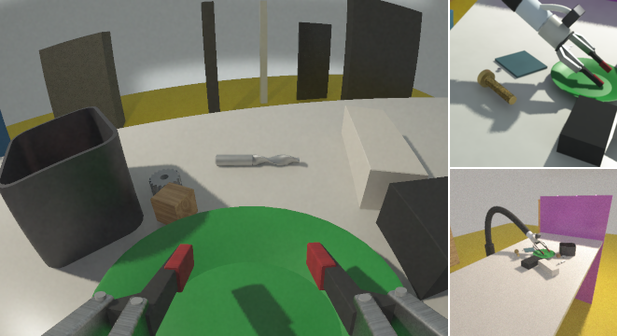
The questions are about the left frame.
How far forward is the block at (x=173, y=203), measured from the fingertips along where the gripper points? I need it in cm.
5.4
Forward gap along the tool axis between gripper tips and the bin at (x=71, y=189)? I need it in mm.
13
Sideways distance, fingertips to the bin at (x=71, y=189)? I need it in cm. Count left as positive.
12.2
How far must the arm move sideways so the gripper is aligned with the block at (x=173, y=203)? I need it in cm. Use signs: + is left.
5.7
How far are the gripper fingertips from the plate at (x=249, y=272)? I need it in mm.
31
